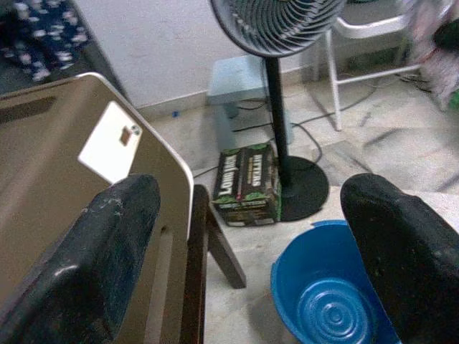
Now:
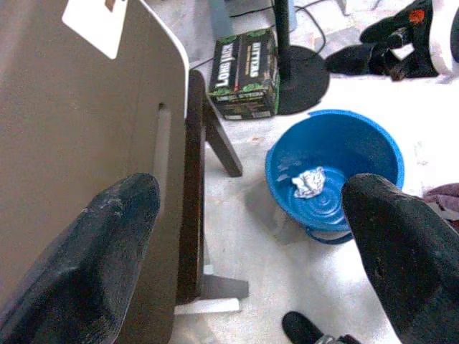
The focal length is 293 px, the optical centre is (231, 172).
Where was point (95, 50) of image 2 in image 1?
[105, 183]
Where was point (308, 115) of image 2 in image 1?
[313, 226]
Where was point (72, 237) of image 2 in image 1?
on the gripper
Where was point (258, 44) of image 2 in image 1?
[259, 156]
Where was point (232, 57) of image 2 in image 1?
[235, 167]
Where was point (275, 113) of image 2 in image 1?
[278, 220]
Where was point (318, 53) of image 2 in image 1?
[315, 163]
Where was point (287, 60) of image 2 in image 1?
[288, 169]
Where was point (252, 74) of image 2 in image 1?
[254, 184]
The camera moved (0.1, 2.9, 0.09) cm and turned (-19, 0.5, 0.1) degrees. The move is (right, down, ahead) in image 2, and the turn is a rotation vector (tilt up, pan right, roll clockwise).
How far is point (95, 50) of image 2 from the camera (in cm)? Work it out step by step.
Same point in image 1: (105, 183)
Lens distortion: small
Without the rotation = (105, 183) rotated by (19, -0.5, -0.1) degrees = (96, 83)
Parallax in y = 83 - 50 = 33 px
Pixels from centre = 83 - 172 = -89 px
Depth = (focal length · move down - pixels from centre · move ahead) / parallax = (293 · 2.9 - (-89) · 0.09) / 33 = (849.7 - (-8.01)) / 33 = 857.71 / 33 = 26.0 cm
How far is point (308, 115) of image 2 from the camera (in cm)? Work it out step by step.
Same point in image 1: (313, 226)
Lens distortion: small
Without the rotation = (313, 226) rotated by (19, -0.5, -0.1) degrees = (310, 128)
Parallax in y = 128 - 115 = 13 px
Pixels from centre = 128 - 172 = -44 px
Depth = (focal length · move down - pixels from centre · move ahead) / parallax = (293 · 2.9 - (-44) · 0.09) / 13 = (849.7 - (-3.96)) / 13 = 853.66 / 13 = 65.7 cm
